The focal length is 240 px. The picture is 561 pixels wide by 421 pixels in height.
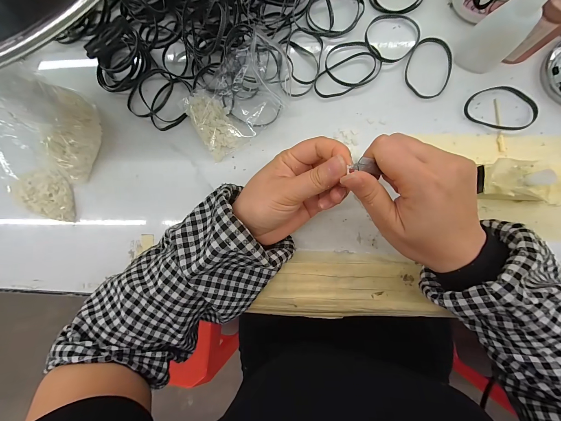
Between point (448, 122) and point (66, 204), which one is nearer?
point (448, 122)

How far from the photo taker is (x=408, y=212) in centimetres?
16.8

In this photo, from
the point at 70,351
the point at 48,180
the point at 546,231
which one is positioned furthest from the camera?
the point at 48,180

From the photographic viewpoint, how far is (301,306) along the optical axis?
0.265 metres

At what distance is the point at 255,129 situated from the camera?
27.8 centimetres

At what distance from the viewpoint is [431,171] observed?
6.25 inches

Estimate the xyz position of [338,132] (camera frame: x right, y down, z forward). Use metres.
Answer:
(0.068, -0.091, 0.275)

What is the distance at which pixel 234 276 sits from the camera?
23.2 cm

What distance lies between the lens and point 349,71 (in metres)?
0.273

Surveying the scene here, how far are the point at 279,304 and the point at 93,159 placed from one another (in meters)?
0.285

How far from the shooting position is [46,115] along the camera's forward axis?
0.796 ft

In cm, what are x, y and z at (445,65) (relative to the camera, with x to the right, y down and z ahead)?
(18.6, -16.3, 26.6)

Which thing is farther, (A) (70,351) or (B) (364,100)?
(B) (364,100)

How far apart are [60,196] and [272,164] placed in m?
0.280

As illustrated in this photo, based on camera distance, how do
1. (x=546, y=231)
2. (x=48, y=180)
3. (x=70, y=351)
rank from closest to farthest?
(x=70, y=351) < (x=546, y=231) < (x=48, y=180)

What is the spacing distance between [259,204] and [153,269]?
134 millimetres

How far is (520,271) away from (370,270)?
123 millimetres

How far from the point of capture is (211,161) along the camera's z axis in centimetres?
28.7

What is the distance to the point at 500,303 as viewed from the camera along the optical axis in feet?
0.527

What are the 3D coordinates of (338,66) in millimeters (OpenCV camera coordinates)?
(67, -167, 275)

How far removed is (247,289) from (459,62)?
339 millimetres

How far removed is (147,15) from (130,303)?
34.2 centimetres
